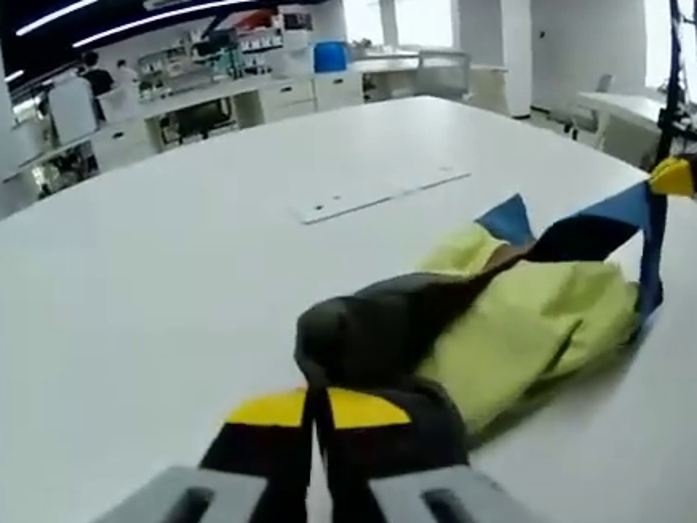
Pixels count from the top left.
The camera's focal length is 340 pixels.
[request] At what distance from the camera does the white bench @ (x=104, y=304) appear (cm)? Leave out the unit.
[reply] 31.1
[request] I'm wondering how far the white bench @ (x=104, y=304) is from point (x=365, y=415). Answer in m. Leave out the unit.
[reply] 0.359
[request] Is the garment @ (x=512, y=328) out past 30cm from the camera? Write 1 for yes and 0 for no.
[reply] 0
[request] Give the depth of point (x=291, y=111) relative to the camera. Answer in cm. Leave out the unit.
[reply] 218.9
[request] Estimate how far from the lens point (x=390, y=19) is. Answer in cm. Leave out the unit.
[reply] 524.1
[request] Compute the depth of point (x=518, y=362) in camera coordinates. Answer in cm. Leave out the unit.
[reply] 19.0
